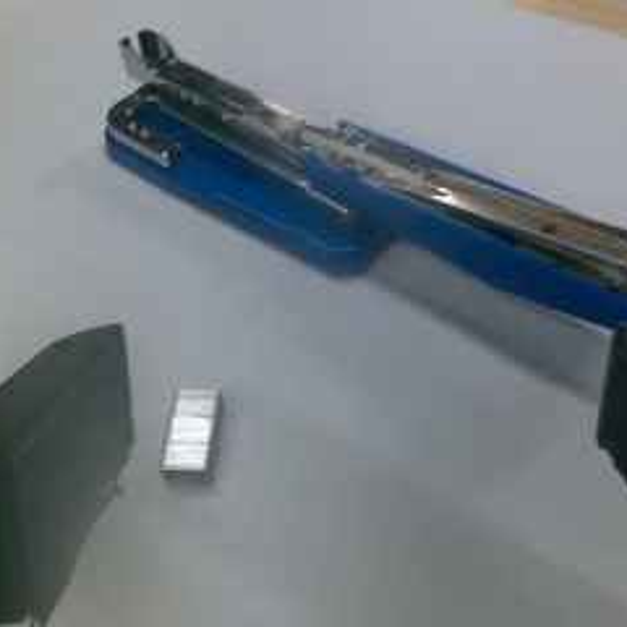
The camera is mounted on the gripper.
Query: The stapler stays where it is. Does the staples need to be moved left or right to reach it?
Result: right
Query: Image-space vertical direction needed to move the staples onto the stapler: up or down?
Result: up
